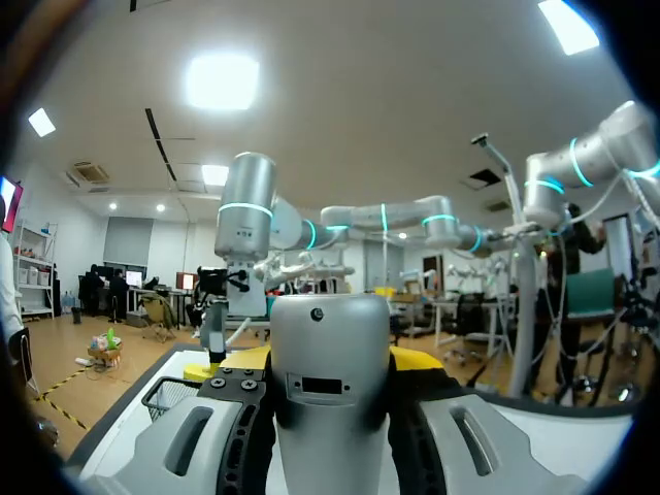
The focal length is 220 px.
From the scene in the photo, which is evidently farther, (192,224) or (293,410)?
(192,224)

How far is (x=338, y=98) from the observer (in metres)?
1.648

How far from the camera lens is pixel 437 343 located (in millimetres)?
3047

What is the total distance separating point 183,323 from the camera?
3.618 meters

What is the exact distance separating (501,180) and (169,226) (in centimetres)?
691.2

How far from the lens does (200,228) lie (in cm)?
426.8

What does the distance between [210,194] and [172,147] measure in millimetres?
1493

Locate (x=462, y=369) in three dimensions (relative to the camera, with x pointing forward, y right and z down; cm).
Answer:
(190.7, 143.0, 128.6)

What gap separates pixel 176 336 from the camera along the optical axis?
112.90 inches

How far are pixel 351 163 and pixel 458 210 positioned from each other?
9.364 ft

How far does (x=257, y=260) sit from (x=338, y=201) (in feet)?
12.793

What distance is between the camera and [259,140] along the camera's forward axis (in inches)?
87.82

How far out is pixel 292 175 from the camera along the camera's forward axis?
314.0cm

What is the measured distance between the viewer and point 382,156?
2591 mm

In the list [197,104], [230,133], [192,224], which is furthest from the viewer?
[192,224]

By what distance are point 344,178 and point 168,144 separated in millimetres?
2641

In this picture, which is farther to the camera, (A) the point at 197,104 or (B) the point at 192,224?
(B) the point at 192,224

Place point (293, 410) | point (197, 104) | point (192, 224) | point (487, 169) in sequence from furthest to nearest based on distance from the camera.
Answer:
point (192, 224) > point (487, 169) > point (197, 104) > point (293, 410)

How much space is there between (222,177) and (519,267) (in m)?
3.637

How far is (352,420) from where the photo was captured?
6.7cm

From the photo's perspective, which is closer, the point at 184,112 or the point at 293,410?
the point at 293,410

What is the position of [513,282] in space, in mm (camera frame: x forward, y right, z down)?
(3193, 3457, 519)

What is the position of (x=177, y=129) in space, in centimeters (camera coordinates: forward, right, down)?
(168.7, -178.7, -143.3)
